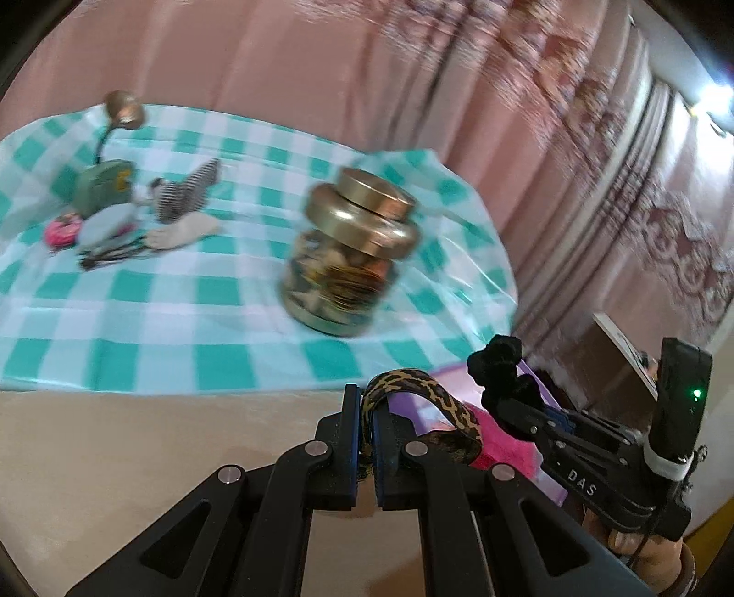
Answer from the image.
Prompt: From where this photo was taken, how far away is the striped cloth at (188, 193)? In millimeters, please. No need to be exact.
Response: 332

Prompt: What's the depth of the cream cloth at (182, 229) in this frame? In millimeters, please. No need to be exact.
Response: 330

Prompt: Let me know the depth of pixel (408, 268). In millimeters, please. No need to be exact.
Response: 536

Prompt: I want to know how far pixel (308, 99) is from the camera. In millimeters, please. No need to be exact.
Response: 535

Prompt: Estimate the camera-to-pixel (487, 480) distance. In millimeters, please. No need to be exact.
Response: 62

